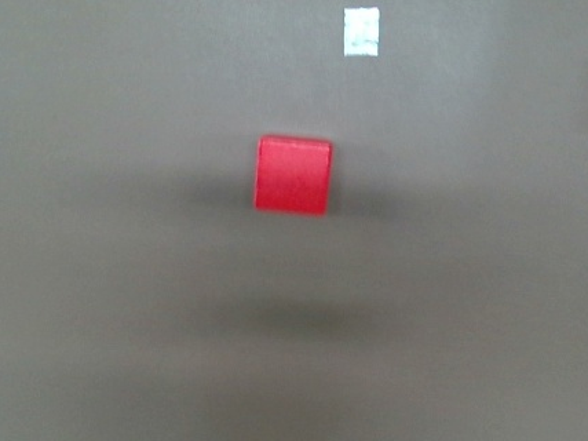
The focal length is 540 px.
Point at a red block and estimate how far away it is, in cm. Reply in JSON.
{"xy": [294, 164], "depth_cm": 35.5}
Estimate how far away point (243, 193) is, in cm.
41.1
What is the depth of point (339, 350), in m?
0.44
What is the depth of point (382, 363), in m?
0.45
